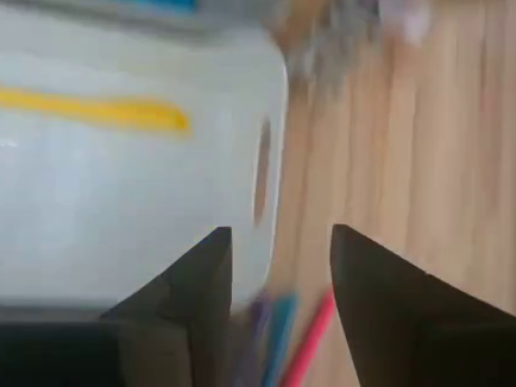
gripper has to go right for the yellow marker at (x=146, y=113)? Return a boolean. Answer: false
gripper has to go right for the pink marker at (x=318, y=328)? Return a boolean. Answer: true
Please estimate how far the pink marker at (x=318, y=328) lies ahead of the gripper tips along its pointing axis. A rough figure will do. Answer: 13 centimetres
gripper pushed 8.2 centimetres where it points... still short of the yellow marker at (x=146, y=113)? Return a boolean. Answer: true
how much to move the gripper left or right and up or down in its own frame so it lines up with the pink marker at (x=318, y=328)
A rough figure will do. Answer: 4 centimetres to the right, then 15 centimetres down
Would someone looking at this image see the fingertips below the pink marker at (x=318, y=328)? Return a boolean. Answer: false
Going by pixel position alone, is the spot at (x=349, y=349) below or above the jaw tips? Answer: below
